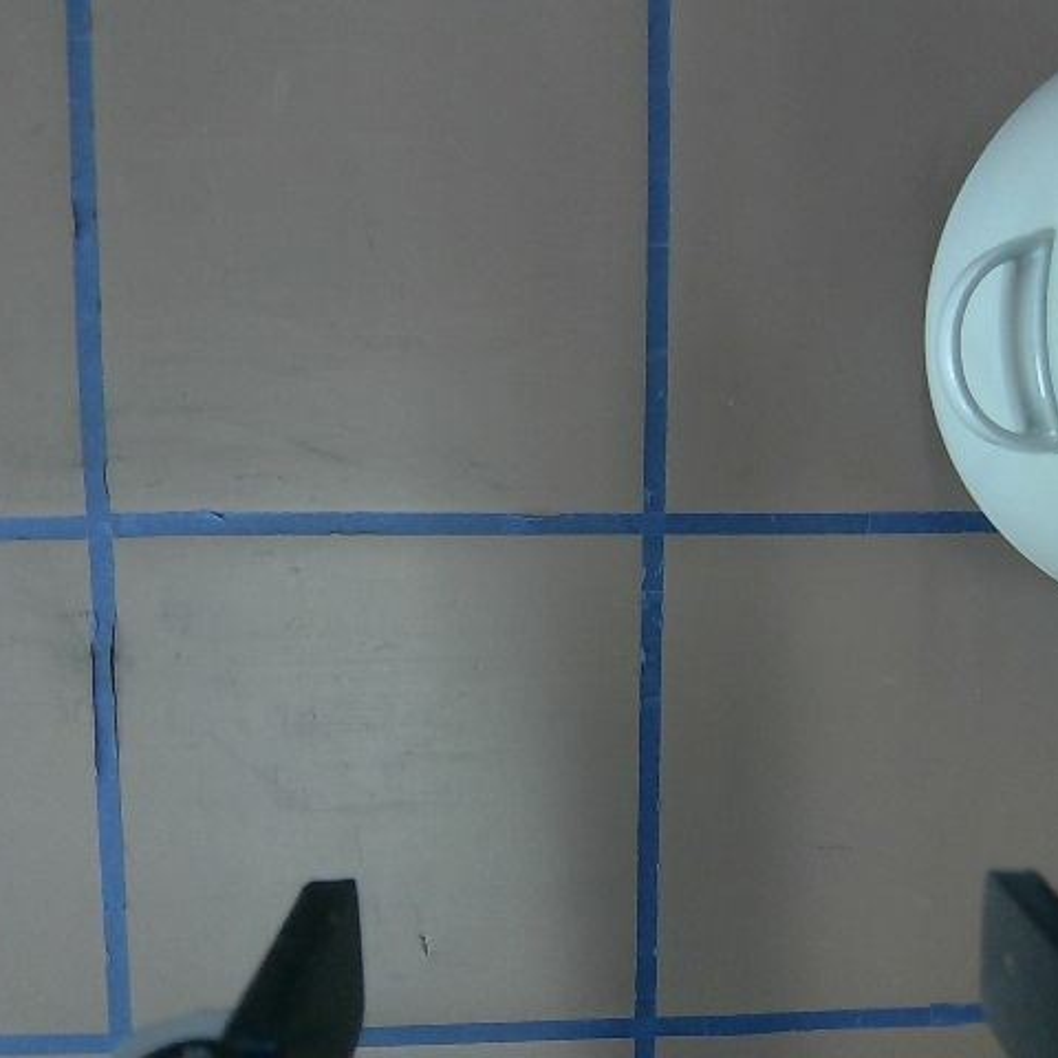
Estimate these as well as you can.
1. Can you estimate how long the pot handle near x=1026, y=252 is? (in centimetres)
6.4 centimetres
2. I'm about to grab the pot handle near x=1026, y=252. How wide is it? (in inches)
1.4 inches
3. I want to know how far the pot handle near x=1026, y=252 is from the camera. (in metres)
0.329 metres
